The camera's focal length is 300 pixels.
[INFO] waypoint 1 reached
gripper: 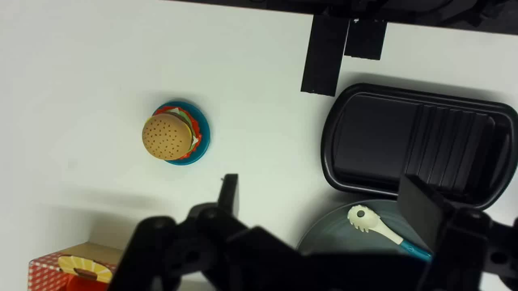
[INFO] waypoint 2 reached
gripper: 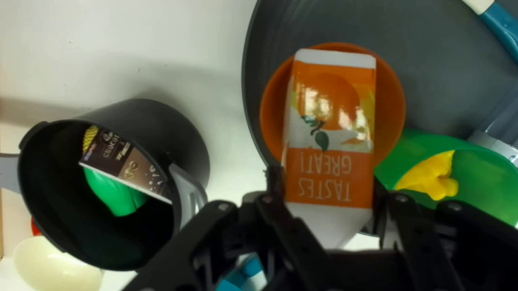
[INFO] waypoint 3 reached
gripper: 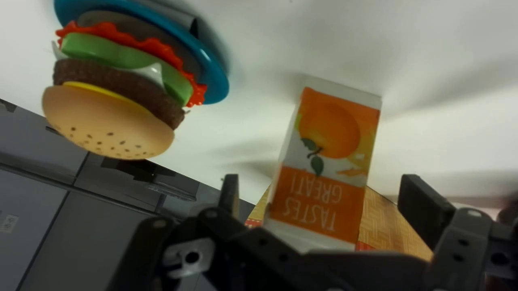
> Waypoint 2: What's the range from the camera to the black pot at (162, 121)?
21.2 centimeters
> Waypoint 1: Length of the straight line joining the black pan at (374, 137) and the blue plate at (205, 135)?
25.1 centimeters
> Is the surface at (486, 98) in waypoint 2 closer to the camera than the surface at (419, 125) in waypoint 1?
Yes
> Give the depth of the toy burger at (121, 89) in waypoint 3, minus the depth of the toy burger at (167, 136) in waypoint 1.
-26.2 centimeters
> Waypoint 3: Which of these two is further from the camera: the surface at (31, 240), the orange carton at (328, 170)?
The surface at (31, 240)
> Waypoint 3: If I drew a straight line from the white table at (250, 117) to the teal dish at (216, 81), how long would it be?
6.2 centimeters
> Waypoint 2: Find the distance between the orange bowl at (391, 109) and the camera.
16.0 centimeters
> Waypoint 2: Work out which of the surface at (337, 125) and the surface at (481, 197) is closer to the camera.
The surface at (337, 125)
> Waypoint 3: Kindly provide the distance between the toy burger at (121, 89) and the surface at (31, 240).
242.7 centimeters
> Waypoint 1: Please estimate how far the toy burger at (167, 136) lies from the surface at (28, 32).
29.6 centimeters
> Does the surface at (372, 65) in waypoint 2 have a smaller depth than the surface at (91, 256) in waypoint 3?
Yes
